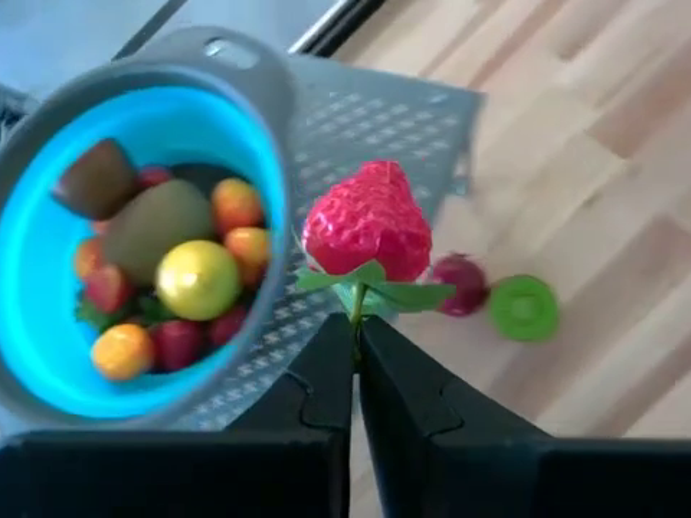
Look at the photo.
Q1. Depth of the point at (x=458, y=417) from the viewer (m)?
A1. 0.062 m

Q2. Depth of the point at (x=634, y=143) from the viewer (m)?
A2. 0.393 m

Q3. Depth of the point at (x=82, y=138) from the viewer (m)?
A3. 0.271 m

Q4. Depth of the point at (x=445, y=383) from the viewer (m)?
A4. 0.073 m

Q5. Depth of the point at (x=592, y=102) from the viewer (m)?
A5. 0.409 m

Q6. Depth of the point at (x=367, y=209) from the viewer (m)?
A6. 0.106 m

